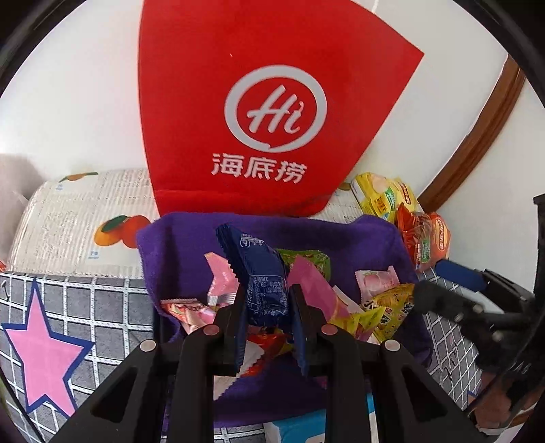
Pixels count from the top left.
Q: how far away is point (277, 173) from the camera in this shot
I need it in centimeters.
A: Seen from the camera, point (277, 173) lies at a depth of 21.0 centimeters.
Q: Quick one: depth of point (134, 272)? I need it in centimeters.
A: The depth of point (134, 272) is 19.5 centimeters.
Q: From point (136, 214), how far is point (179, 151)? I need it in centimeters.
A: The actual distance between point (136, 214) and point (179, 151) is close to 12.4 centimeters.
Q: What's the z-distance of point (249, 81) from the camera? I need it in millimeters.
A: The distance between the lens and point (249, 81) is 121 millimeters.
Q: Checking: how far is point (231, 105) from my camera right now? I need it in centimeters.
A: Seen from the camera, point (231, 105) lies at a depth of 13.7 centimeters.
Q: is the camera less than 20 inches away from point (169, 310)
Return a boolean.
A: True
